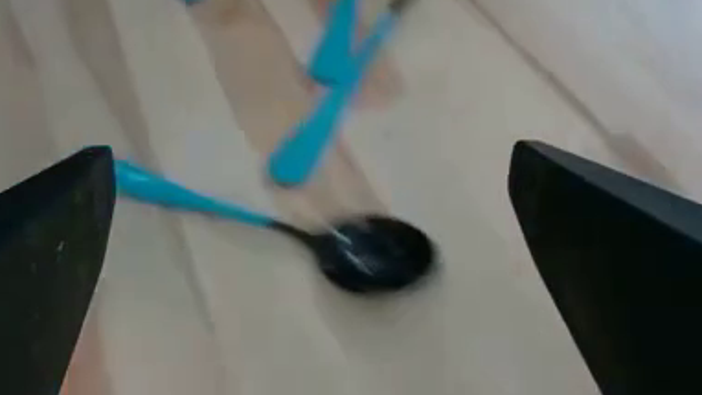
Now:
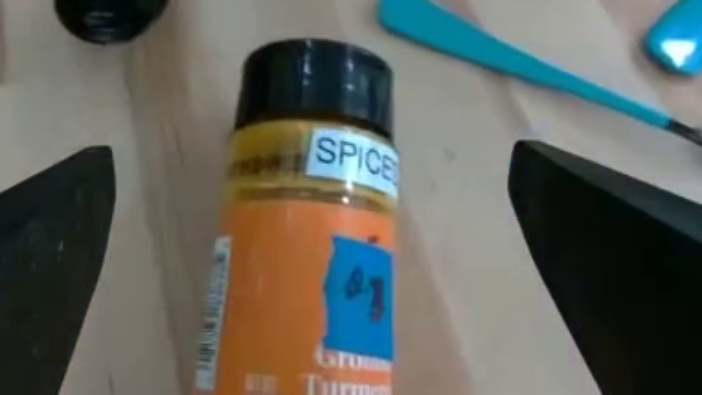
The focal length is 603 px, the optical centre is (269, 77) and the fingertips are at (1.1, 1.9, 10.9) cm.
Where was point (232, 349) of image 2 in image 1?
out of view
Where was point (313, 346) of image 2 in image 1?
out of view
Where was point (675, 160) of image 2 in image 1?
[281, 249]
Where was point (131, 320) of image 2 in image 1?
out of view
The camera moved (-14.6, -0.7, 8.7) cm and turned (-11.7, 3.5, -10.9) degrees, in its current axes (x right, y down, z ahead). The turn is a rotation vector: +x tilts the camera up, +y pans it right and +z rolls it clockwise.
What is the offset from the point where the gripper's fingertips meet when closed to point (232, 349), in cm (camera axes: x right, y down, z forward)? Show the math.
Match in image 1: out of view, so can't triangulate
Estimated depth ≈ 12.5 cm
Right of the camera = (x - centre x) * depth / focal length = (232 - 269) * 12.5 / 603 = -0.8 cm
Down from the camera = (y - centre y) * depth / focal length = (349 - 77) * 12.5 / 603 = 5.6 cm
Offset = (right, down, depth) - fingertips = (-0.8, 5.6, 12.5) - (1.1, 1.9, 10.9) = (-1.9, 3.7, 1.6) cm
Between the fingers? no
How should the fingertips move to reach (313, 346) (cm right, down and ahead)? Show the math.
Match in image 1: out of view, so can't triangulate
Estimated depth ≈ 12.3 cm
Right of the camera = (x - centre x) * depth / focal length = (313 - 269) * 12.3 / 603 = 0.9 cm
Down from the camera = (y - centre y) * depth / focal length = (346 - 77) * 12.3 / 603 = 5.5 cm
Offset = (right, down, depth) - fingertips = (0.9, 5.5, 12.3) - (1.1, 1.9, 10.9) = (-0.2, 3.6, 1.4) cm
Between the fingers? no
